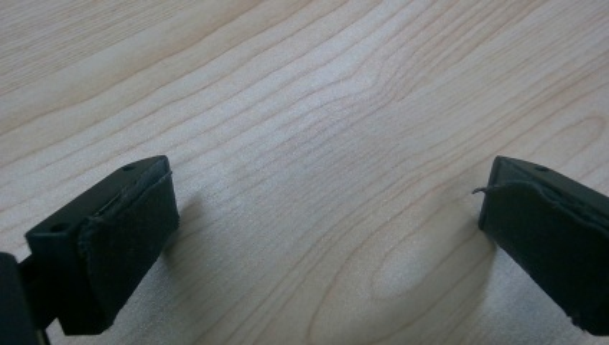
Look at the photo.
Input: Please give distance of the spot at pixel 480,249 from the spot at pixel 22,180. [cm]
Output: About 14.8 cm
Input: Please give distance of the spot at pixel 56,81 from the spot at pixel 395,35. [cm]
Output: About 13.4 cm
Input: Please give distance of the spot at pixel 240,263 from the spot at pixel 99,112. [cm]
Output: About 7.6 cm
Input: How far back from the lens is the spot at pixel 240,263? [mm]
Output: About 92 mm
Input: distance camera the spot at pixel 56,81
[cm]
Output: About 11.7 cm
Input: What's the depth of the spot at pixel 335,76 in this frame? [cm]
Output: About 12.0 cm
